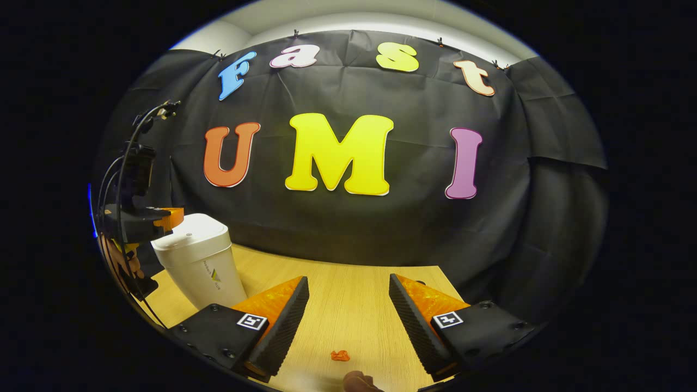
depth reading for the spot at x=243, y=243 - 676 millimetres
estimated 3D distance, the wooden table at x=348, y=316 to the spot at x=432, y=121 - 829 millimetres
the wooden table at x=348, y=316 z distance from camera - 401 millimetres
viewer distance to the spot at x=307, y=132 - 577 millimetres
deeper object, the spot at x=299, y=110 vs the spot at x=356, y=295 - The spot at x=299, y=110
